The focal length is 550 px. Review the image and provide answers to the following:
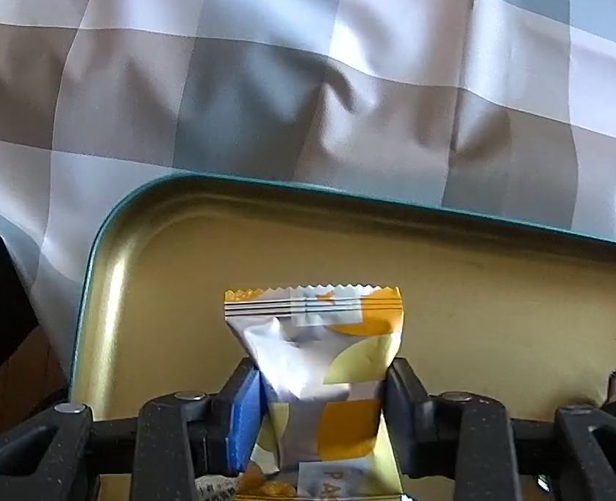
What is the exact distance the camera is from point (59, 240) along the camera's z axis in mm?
247

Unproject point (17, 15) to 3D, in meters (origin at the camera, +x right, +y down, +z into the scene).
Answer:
(-0.153, -0.122, 0.238)

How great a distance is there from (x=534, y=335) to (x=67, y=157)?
230 mm

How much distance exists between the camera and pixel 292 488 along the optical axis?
0.14 metres

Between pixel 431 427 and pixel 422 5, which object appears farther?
pixel 422 5

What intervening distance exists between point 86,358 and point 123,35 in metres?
0.15

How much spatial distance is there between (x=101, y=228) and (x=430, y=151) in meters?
0.14

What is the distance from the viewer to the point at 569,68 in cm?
24.9

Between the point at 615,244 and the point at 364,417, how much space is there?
13.1cm

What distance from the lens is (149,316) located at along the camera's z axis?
8.47 inches

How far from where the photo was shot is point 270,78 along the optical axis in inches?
9.33

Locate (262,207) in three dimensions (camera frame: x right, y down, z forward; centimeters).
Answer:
(-1.8, -1.7, 21.7)

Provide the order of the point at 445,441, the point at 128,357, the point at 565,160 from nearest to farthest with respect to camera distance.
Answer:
the point at 445,441 → the point at 128,357 → the point at 565,160

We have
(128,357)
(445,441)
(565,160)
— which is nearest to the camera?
(445,441)

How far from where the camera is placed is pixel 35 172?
24.5 centimetres

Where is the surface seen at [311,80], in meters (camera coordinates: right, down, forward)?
(0.001, -0.076, 0.238)

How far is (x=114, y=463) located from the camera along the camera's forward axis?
0.09m

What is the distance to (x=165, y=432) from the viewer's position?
8.7 cm

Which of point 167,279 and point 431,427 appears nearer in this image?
point 431,427

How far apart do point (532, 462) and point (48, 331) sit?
7.56 inches

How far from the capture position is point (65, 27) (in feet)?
0.78

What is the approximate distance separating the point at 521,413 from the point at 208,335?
0.14 metres
